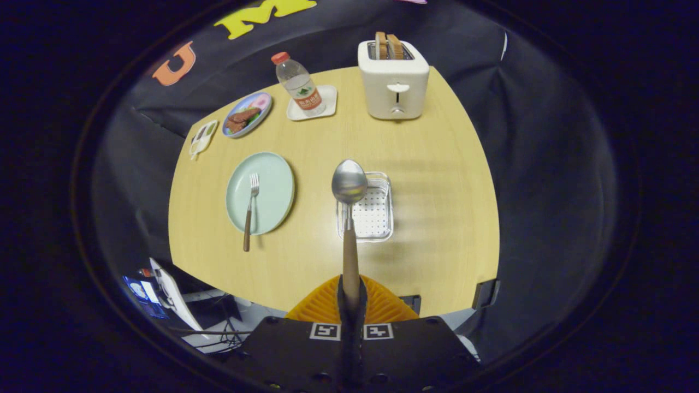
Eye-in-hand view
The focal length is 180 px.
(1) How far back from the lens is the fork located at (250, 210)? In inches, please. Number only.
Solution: 13.1
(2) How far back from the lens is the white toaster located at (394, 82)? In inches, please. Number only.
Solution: 8.5
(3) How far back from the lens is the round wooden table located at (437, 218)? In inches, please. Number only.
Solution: 11.5
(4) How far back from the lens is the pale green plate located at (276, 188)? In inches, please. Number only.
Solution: 13.9
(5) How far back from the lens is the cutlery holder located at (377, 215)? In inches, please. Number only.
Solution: 12.1
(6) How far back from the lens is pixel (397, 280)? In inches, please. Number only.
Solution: 11.0
